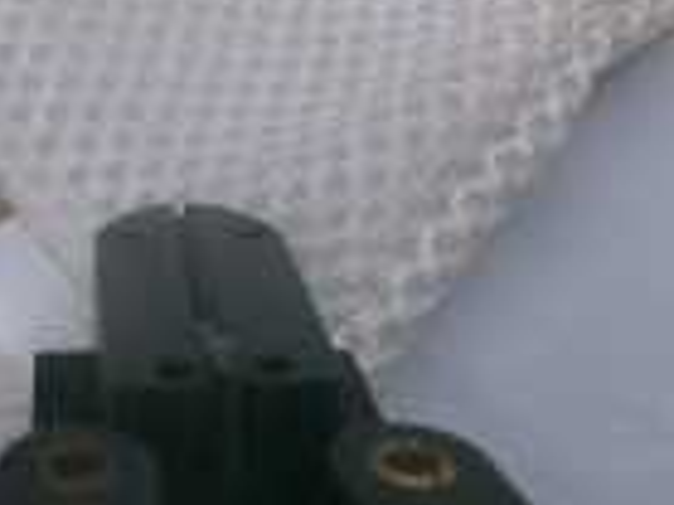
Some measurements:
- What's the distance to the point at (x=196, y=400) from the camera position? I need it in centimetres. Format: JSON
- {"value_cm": 7.4}
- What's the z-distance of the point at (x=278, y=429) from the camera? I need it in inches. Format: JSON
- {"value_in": 2.9}
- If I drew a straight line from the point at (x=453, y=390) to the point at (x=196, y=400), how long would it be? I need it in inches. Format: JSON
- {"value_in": 1.7}
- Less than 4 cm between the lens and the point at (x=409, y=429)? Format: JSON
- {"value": false}
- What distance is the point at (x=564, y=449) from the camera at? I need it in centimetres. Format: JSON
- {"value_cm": 11.9}
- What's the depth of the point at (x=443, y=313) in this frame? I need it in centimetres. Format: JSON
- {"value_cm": 11.0}
